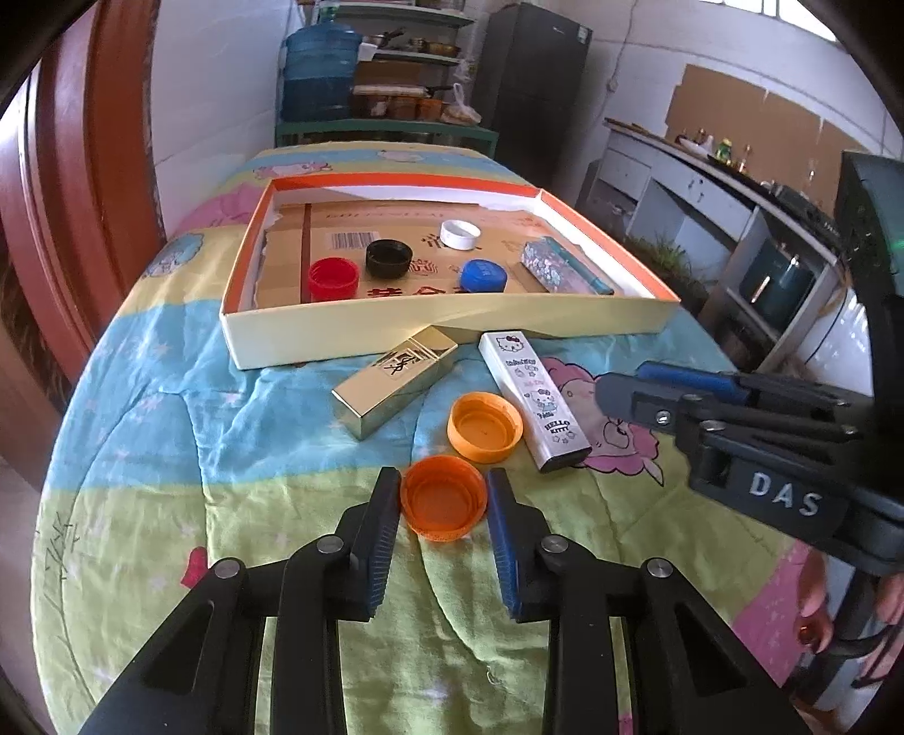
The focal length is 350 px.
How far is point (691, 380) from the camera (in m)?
0.130
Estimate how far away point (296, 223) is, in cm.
24.5
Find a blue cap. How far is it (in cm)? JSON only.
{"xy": [481, 276], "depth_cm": 21.3}
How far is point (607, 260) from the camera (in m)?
0.287
